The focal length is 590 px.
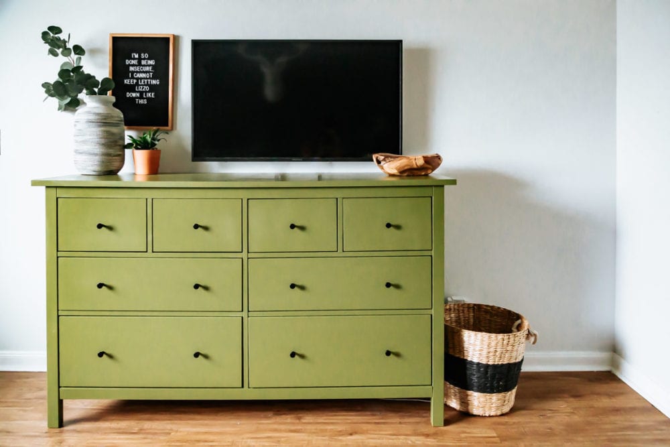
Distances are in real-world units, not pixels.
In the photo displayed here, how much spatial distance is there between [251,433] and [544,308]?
1542 mm

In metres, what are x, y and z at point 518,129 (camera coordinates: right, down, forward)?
(0.88, -0.45, 2.81)

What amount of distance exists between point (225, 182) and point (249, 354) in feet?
2.21

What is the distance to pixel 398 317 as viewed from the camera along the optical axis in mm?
2279

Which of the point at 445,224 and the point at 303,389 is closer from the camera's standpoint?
the point at 303,389

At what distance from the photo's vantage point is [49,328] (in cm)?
226

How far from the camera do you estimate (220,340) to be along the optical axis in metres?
2.28

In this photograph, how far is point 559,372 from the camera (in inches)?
113

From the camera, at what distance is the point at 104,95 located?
2.61m

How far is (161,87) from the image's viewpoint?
9.04ft

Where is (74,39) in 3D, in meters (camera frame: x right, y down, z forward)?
(-1.23, -0.87, 2.77)

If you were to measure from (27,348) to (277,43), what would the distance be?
1915 mm

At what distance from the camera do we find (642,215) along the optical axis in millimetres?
2596

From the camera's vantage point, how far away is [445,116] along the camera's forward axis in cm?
280

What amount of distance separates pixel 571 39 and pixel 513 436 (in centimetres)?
184

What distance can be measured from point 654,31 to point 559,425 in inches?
65.7

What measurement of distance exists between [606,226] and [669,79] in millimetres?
780

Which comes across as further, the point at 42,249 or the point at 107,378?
the point at 42,249

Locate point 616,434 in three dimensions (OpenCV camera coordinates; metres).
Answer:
(1.06, 0.79, 2.20)

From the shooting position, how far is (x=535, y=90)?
2.80 m

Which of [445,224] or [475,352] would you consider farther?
[445,224]
